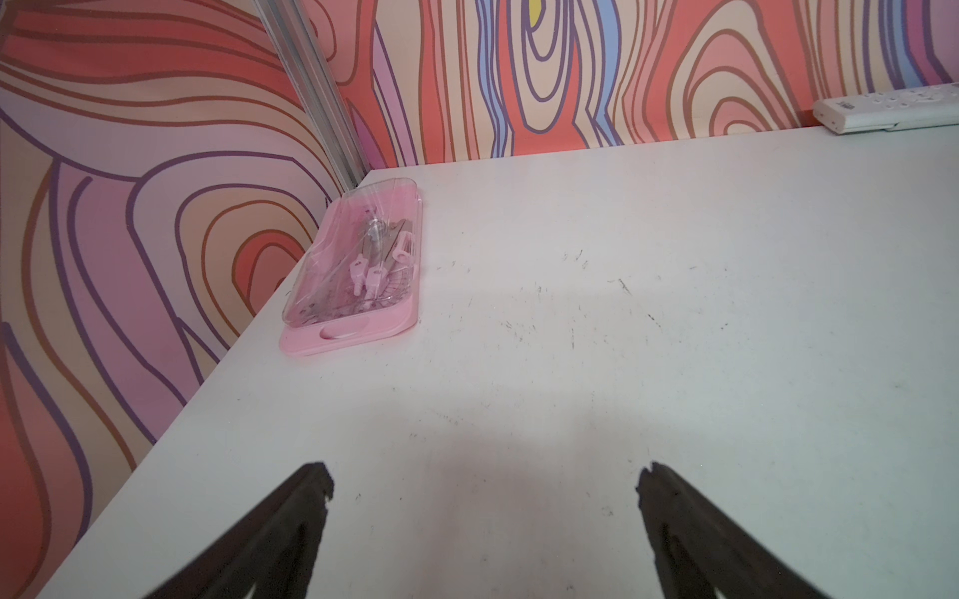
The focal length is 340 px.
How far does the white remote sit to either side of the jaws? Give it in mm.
347 mm right.
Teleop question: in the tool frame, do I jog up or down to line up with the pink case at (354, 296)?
Down.
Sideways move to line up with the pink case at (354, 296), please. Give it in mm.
104 mm left.
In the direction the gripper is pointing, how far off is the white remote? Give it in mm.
About 263 mm.
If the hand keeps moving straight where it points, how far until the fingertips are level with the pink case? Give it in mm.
About 182 mm.
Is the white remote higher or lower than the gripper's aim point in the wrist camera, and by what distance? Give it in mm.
86 mm up.
